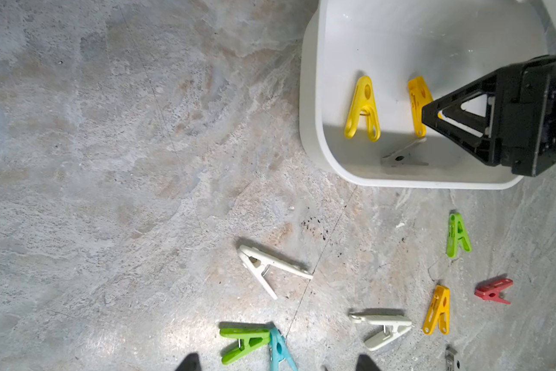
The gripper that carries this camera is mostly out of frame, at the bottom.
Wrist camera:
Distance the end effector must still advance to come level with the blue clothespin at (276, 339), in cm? ~13.1 cm
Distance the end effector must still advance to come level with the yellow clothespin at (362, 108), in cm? ~23.1 cm
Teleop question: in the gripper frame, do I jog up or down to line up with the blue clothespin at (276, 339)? down
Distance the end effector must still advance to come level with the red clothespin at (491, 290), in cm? ~21.3 cm
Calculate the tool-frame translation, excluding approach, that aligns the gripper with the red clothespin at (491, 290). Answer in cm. right: 26.8 cm, then down: 16.9 cm
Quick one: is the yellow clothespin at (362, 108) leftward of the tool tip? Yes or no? no
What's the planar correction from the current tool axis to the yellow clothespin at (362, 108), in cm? right: 8.3 cm, then up: 3.6 cm
